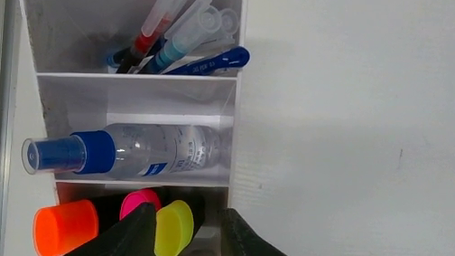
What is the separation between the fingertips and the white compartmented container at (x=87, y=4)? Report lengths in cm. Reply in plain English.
The gap between the jaw tips and the white compartmented container at (x=87, y=4) is about 12.0 cm.
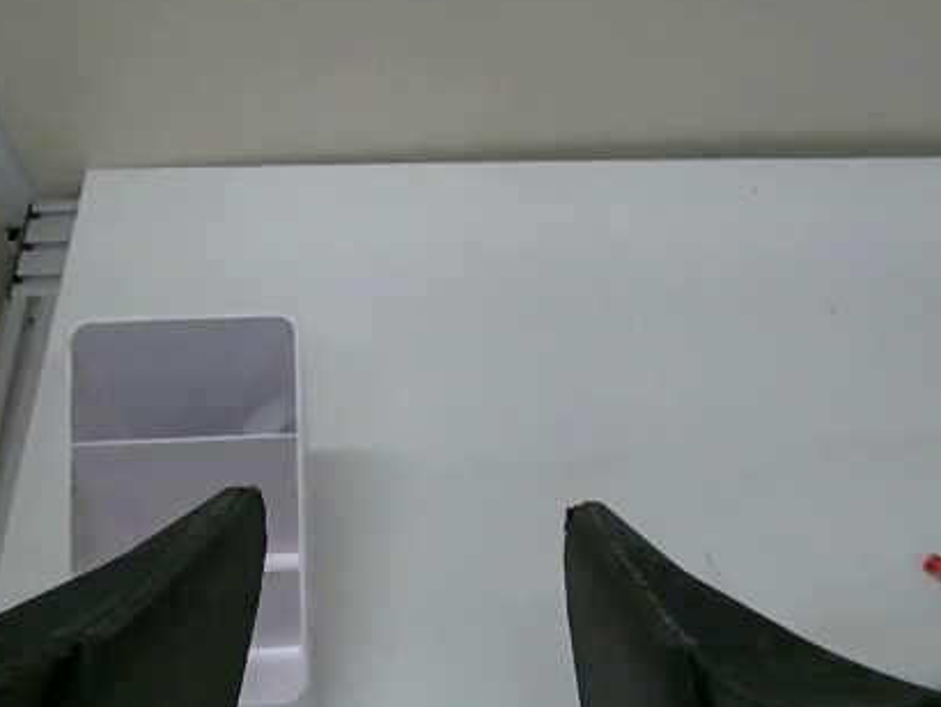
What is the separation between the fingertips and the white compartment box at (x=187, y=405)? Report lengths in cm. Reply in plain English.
The gap between the jaw tips and the white compartment box at (x=187, y=405) is about 29.0 cm.
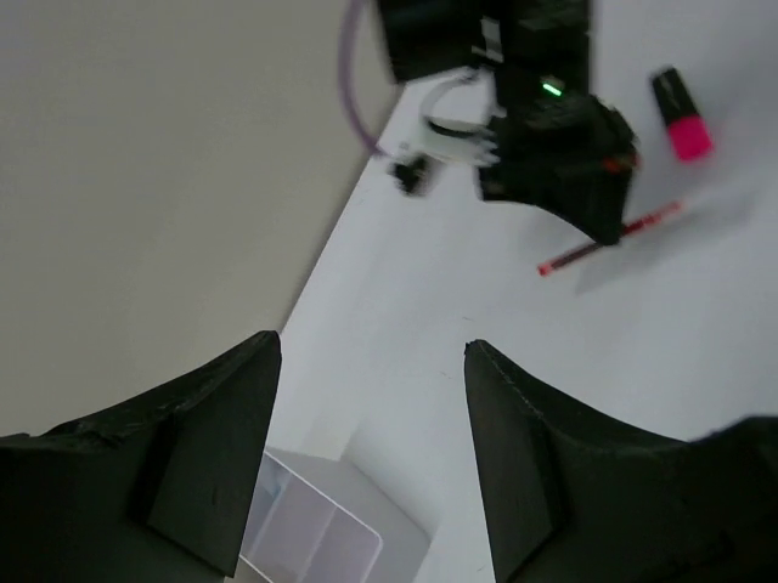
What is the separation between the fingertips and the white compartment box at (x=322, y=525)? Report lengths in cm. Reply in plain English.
The gap between the jaw tips and the white compartment box at (x=322, y=525) is about 40.4 cm.
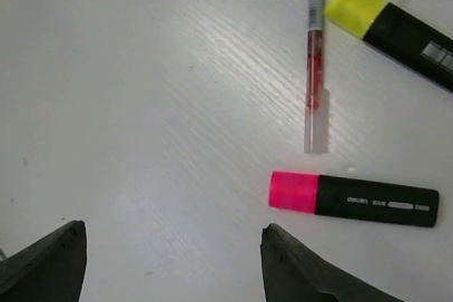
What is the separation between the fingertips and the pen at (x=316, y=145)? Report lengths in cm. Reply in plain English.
The gap between the jaw tips and the pen at (x=316, y=145) is about 18.6 cm.
